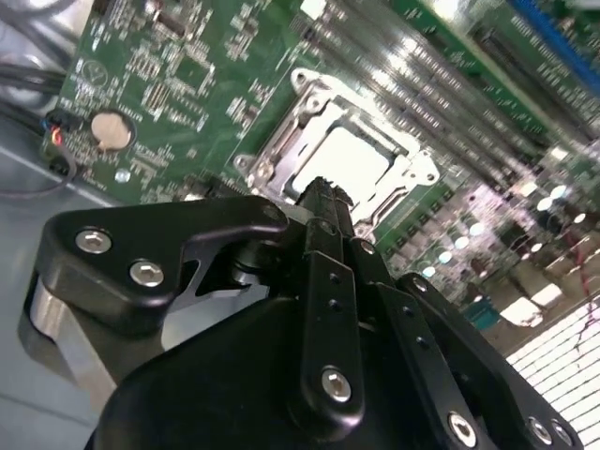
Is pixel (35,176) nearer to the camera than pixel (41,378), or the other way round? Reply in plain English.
Between pixel (41,378) and pixel (35,176), the one more in the foreground is pixel (41,378).
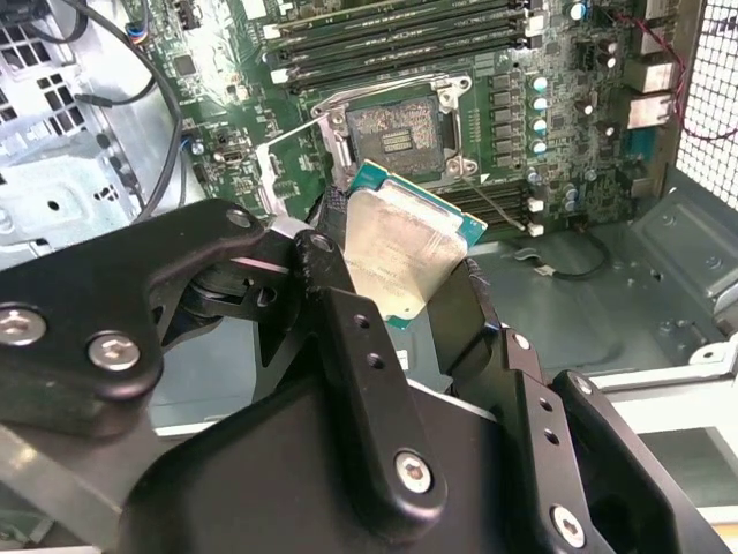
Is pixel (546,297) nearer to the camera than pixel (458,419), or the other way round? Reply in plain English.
Between pixel (458,419) and pixel (546,297), the one more in the foreground is pixel (458,419).
